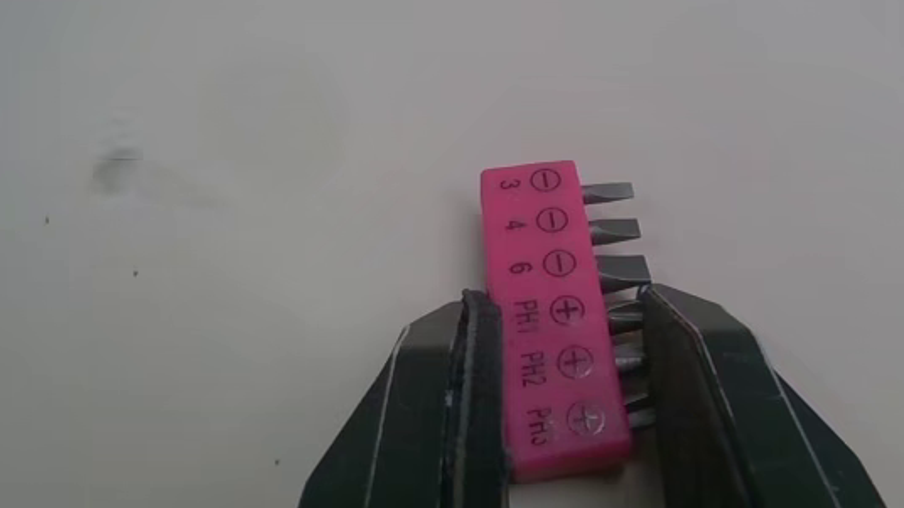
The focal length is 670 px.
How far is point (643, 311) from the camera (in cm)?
9.9
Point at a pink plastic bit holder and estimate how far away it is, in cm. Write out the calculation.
Position in the image: (552, 316)
Endpoints: (517, 165), (575, 472)
Size in pixels = sqrt((575 - 517)^2 + (472 - 165)^2) = 312 px
Actual size ≈ 4.7 cm
Distance = focal length * actual size / size in pixels = 670 * 4.7 / 312 = 10.1 cm
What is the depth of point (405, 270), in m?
0.108
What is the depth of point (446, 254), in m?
0.110
